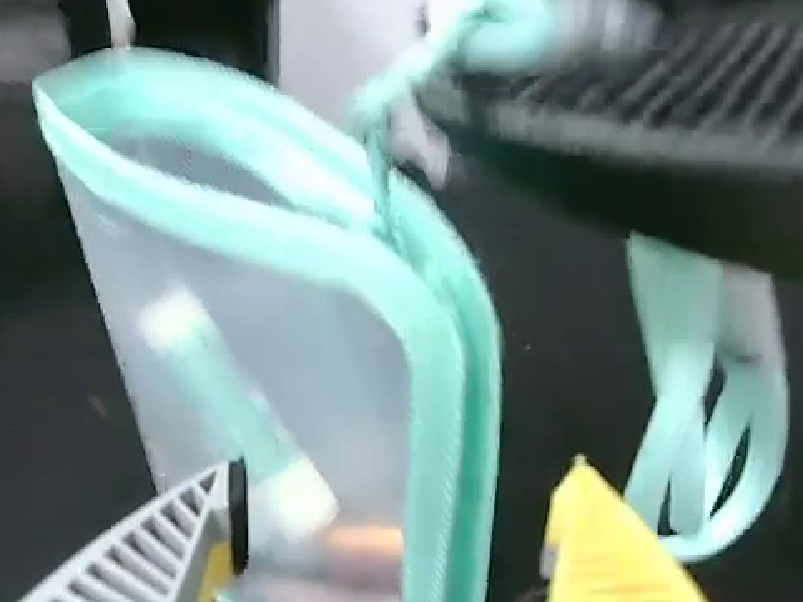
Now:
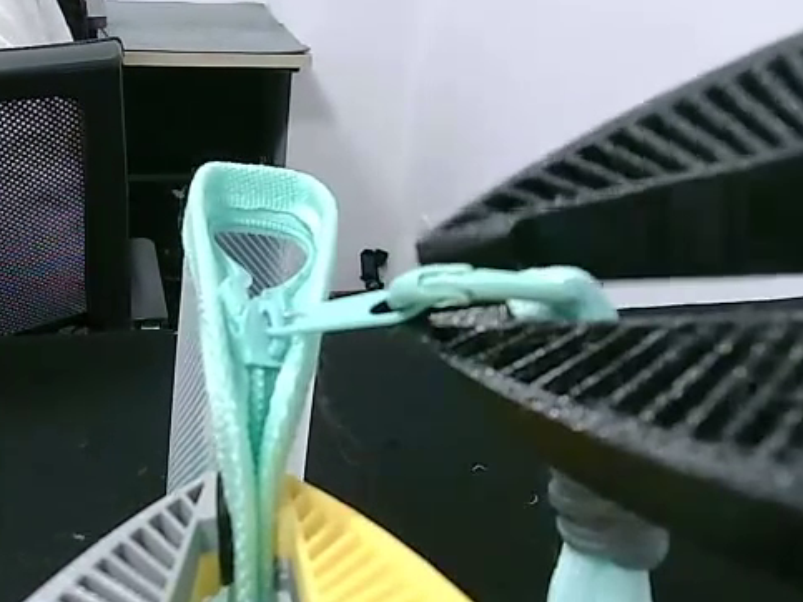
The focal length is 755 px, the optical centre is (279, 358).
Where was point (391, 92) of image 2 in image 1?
out of view
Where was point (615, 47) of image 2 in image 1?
out of view
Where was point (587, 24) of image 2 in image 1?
out of view
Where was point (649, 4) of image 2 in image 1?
out of view
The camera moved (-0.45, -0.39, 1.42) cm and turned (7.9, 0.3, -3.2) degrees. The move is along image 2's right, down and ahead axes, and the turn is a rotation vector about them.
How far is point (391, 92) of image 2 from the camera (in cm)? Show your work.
In image 1: out of view, so can't triangulate
Estimated depth ≈ 169.5 cm
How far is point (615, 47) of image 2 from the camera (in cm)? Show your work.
In image 1: out of view, so can't triangulate
Estimated depth ≈ 108.3 cm
